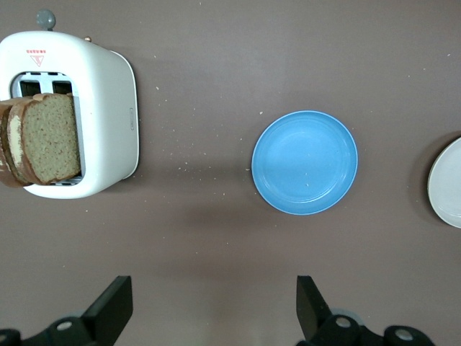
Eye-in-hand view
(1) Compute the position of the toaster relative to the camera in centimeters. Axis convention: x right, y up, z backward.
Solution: -18.7, 6.2, -37.4
